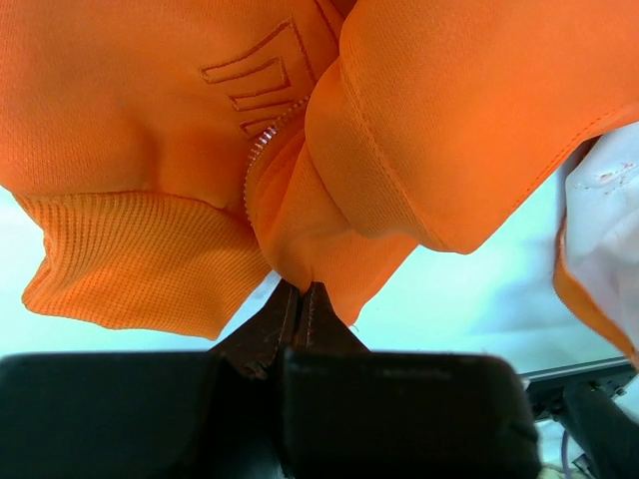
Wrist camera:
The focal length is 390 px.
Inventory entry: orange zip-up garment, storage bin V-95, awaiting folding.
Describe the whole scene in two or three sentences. A crumpled orange garment with a ribbed edge, a metallic zipper and stitched angular lines lies on a pale, bluish-white surface. The dark fingers of a gripper reach in from the bottom of the view and meet at the fabric. At the right there is some whitish material with an orange edge, and dark equipment shows in the lower right corner.
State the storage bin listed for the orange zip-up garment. Bin V-95
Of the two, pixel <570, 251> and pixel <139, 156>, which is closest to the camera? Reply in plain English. Of the two, pixel <570, 251> and pixel <139, 156>, the one nearest the camera is pixel <139, 156>.
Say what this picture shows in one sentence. A dark two-fingered gripper is at an orange fabric garment that lies on a pale surface.
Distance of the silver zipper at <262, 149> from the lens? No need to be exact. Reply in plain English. The camera sees the silver zipper at <262, 149> at a depth of 0.14 m.
